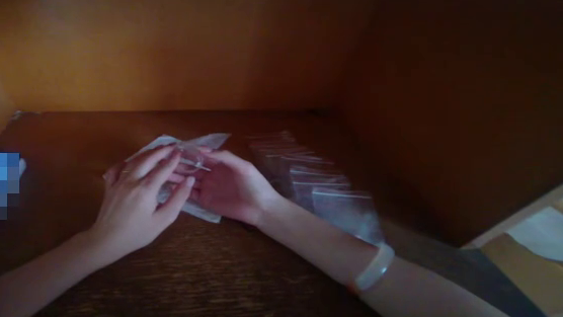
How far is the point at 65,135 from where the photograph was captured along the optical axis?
0.44 metres

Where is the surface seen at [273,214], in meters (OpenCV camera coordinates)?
(-0.011, 0.074, 0.339)

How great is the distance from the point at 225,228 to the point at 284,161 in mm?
148

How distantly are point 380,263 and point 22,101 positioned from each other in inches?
22.60

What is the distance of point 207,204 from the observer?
368 millimetres

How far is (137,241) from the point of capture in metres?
0.28

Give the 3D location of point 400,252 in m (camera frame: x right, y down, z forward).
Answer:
(0.120, 0.131, 0.399)

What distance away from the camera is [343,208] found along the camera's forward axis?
1.334ft

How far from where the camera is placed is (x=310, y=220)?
338 mm

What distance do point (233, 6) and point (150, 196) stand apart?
39.0cm

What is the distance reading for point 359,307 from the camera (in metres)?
0.33

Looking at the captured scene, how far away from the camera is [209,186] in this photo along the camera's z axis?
1.233ft

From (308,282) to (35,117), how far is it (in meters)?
0.51

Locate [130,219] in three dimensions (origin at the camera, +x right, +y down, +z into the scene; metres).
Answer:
(-0.137, 0.075, 0.278)

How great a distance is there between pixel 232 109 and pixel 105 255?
402 mm

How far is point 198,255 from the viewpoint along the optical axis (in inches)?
12.96

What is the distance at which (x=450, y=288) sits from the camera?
306 mm
